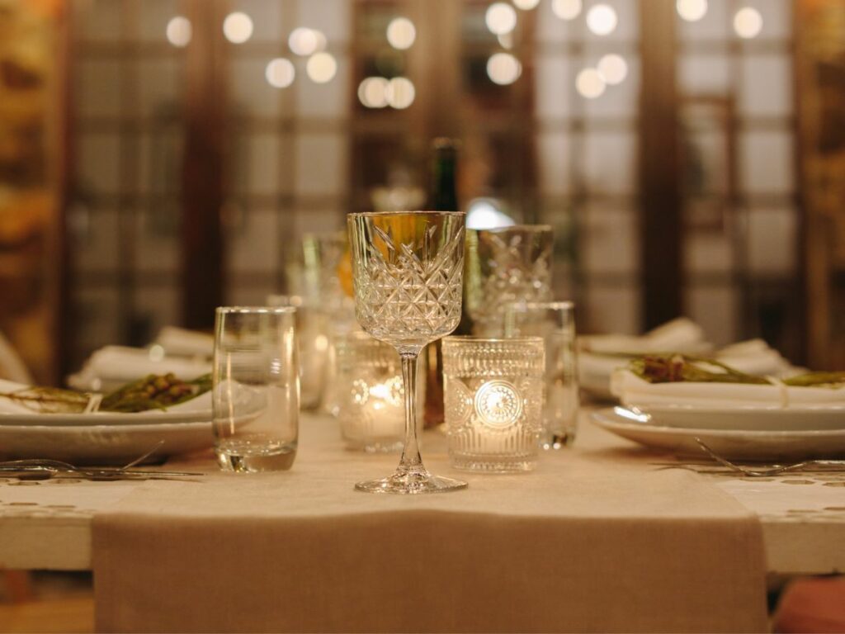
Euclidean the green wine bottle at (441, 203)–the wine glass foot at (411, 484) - 18 inches
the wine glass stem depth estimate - 43 inches
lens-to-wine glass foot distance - 41 inches
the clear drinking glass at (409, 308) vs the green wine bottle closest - the clear drinking glass
